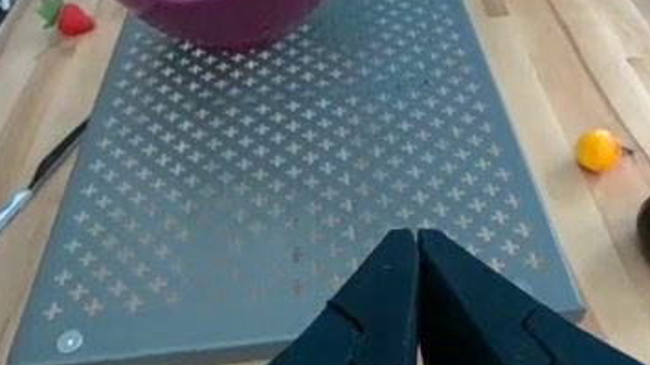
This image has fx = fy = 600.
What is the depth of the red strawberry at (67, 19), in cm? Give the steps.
True span ≈ 4.8 cm
Endpoints: (43, 4), (86, 31)
Span in the image = √((86 − 43)² + (31 − 4)²) = 51 px
Distance = focal length × true span / span in the image = 600 × 4.8 / 51 = 56.5 cm
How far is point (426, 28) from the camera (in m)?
0.361
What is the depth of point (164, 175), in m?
0.284
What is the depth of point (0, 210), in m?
0.443
